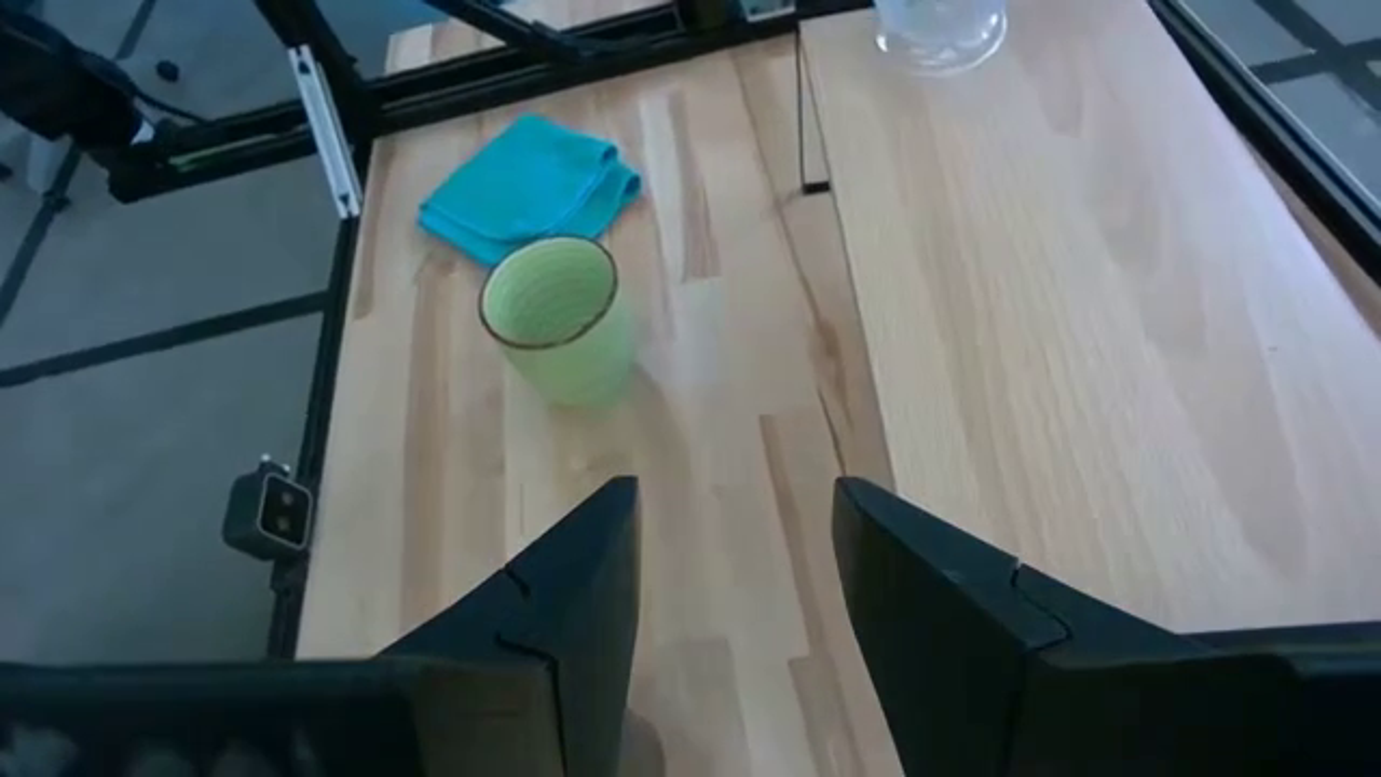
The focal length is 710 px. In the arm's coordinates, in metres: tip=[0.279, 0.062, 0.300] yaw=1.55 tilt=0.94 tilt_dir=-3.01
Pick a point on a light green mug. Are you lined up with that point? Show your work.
Light green mug: pixel (553, 309)
Going straight down, the gripper lands at: (825, 736)
Gap right in the picture ≈ -0.147 m
Gap up in the picture ≈ 0.246 m
Picture right, in the arm's axes = (cos(yaw), sin(yaw)) = (cos(1.55), sin(1.55)) = (0.021, 1.000)
Picture up, in the arm's axes = (-sin(yaw), cos(yaw)) = (-1.000, 0.021)
Move = gap right · picture right + gap up · picture up = -0.147 · (0.021, 1.000) + 0.246 · (-1.000, 0.021) = (-0.249, -0.142) m
Goal = tip + move = (0.279, 0.062) + (-0.249, -0.142) = (0.030, -0.080) m
Distance to move = √((-0.249)² + (-0.142)²) = 0.287 m
Lined up (within 0.02 m)? 0.287 ≥ 0.02, so no
